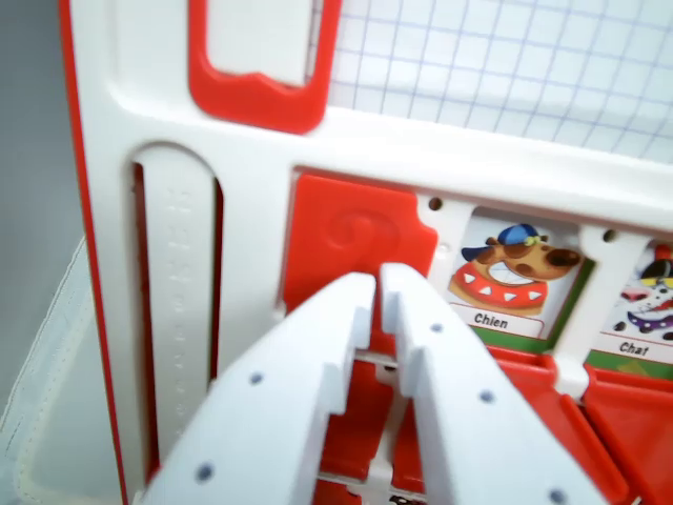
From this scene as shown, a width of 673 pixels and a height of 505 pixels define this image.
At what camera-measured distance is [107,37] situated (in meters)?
0.061

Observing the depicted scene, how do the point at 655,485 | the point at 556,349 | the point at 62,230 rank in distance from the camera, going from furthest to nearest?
the point at 62,230
the point at 556,349
the point at 655,485

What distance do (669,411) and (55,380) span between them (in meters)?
0.195

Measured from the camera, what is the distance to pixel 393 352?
0.080 m

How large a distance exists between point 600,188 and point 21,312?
0.190 m

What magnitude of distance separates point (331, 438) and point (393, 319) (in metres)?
0.046

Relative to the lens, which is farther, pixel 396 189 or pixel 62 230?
pixel 62 230

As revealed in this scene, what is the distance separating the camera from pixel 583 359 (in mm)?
77

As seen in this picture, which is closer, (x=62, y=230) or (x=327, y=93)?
(x=327, y=93)

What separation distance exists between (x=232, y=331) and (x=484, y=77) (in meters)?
0.070

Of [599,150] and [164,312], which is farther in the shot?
[164,312]

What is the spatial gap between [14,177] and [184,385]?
102mm

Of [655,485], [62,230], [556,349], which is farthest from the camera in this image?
[62,230]

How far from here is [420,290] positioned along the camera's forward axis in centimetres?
6.3

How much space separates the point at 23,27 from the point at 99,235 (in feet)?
0.318

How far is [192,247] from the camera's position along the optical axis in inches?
2.98

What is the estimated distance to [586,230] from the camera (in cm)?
6.7

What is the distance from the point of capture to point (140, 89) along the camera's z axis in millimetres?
64

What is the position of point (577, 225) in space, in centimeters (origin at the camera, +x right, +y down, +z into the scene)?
(4.6, -0.3, 7.1)

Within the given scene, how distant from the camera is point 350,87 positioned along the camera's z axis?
0.063m

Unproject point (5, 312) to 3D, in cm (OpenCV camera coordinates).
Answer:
(-12.3, 2.8, 13.4)

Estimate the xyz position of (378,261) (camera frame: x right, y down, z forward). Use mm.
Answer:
(8, 4, 71)

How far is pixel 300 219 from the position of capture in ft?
0.228
